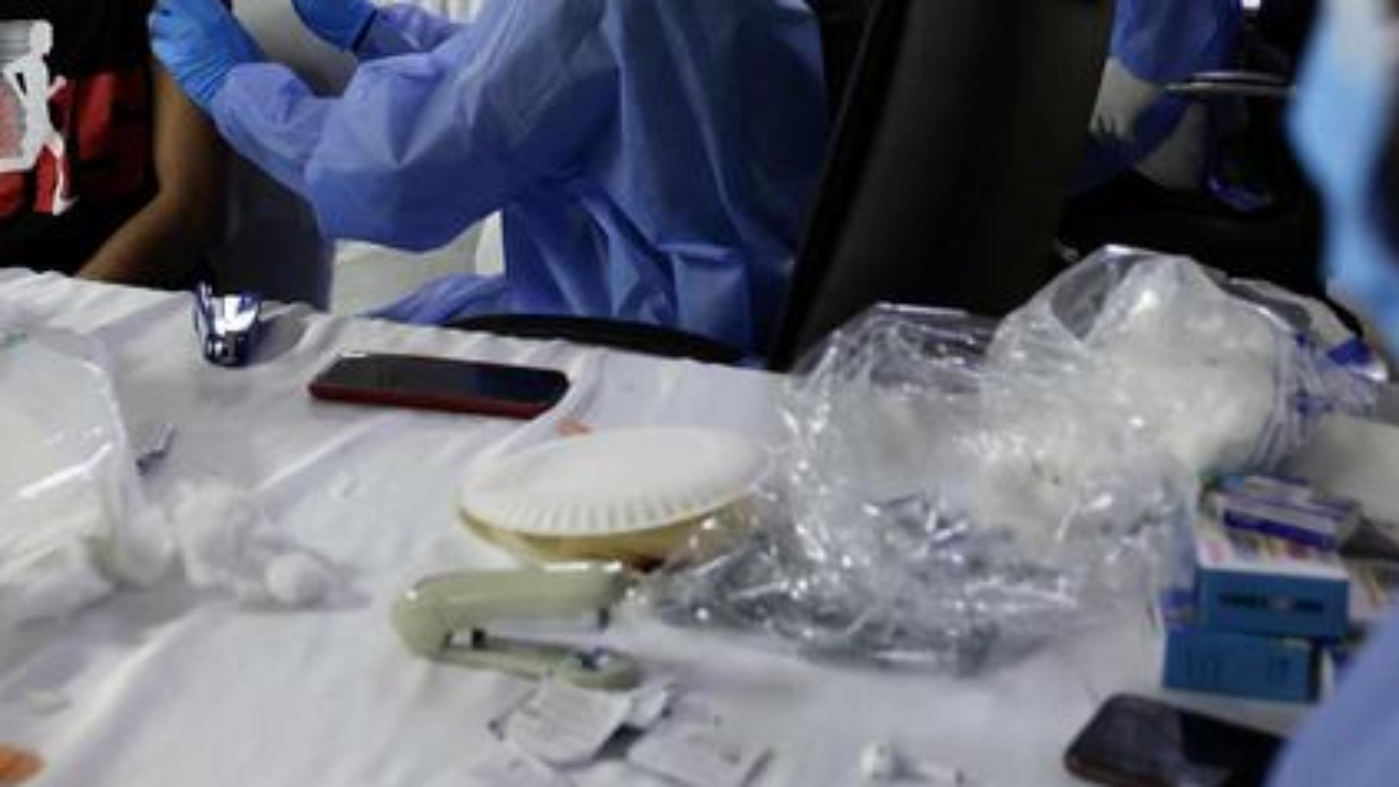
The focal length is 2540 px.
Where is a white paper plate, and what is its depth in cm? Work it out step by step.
Pixel: (613, 487)
Opposite edges: (464, 507), (762, 464)
Size in the image = sqrt((762 - 464)**2 + (507 - 464)**2) = 301 px
Physical size ~ 16.6 cm
Distance from the camera = focal length * physical size / size in the image = 2540 * 16.6 / 301 = 140.1 cm
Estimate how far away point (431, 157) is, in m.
2.07
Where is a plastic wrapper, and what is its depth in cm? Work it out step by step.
Pixel: (1013, 464)
Opposite edges: (663, 610), (1337, 325)
Size in the image = sqrt((1337 - 663)**2 + (610 - 325)**2) = 732 px
Physical size ~ 39.8 cm
Distance from the camera = focal length * physical size / size in the image = 2540 * 39.8 / 732 = 138.1 cm
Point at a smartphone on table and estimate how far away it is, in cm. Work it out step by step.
Pixel: (441, 385)
Opposite edges: (315, 378), (567, 391)
Size in the image = sqrt((567 - 315)**2 + (391 - 378)**2) = 252 px
Physical size ~ 16.2 cm
Distance from the camera = focal length * physical size / size in the image = 2540 * 16.2 / 252 = 163.3 cm
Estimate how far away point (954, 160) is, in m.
1.75
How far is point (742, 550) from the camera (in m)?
1.36
